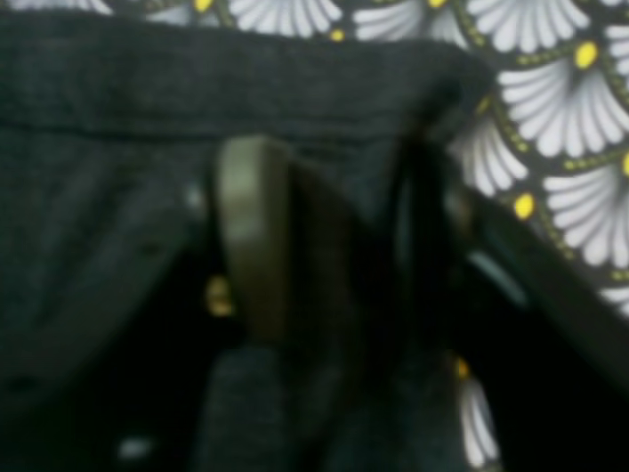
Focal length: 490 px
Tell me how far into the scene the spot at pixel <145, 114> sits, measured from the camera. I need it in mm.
Somewhere near 113 millimeters.
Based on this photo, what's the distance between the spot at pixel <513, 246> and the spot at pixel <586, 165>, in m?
It's about 0.045 meters.
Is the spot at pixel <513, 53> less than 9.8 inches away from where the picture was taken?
yes
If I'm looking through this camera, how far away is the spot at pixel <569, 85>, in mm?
Estimated at 109 millimeters.
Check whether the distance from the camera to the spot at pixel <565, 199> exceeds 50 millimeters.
yes
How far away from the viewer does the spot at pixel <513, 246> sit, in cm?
Roughly 7.9 centimeters from the viewpoint.
